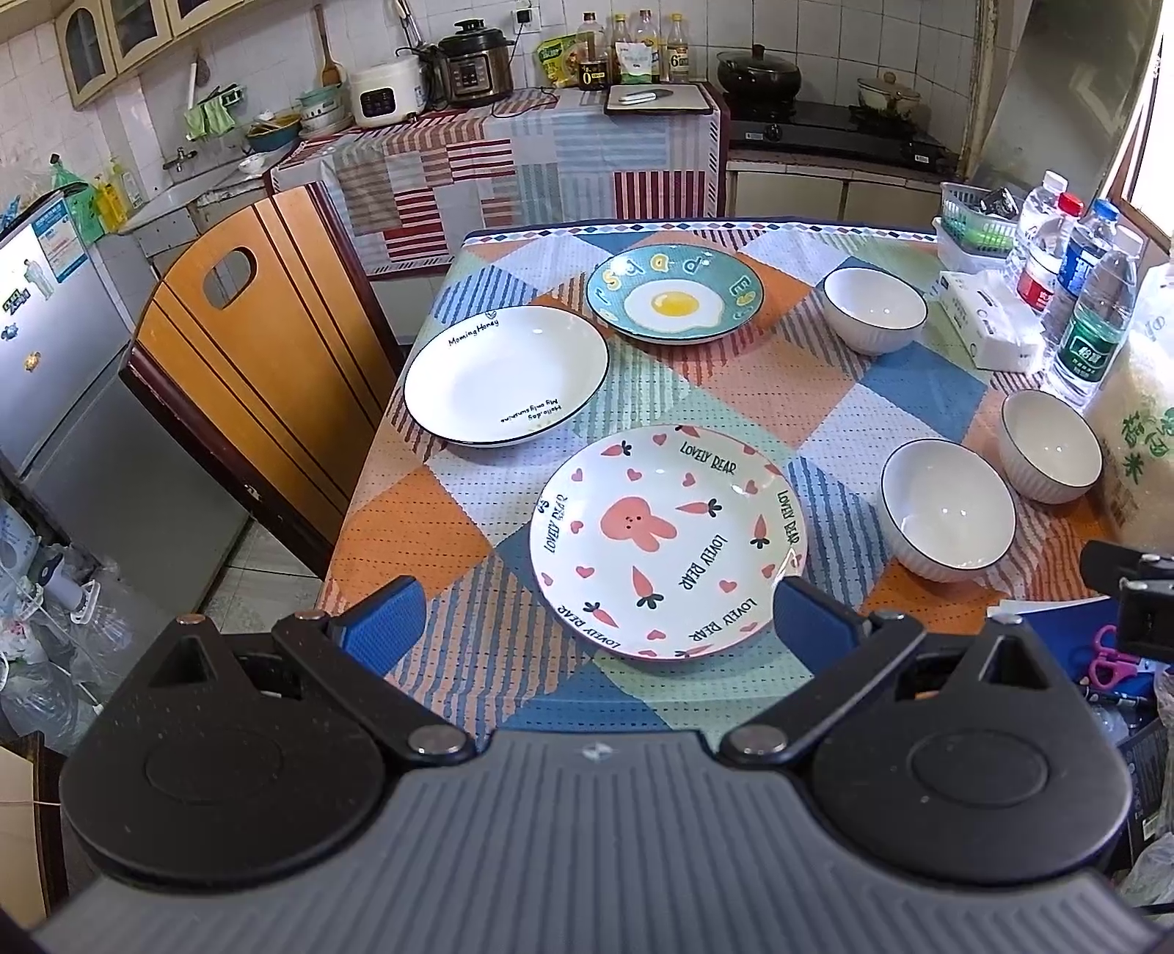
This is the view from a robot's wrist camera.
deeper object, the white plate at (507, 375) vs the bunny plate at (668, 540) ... the white plate
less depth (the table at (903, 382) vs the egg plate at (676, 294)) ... the table
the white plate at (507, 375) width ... 20.4 centimetres
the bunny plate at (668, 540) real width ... 20.0 centimetres
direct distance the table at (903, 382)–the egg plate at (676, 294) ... 28.0 centimetres
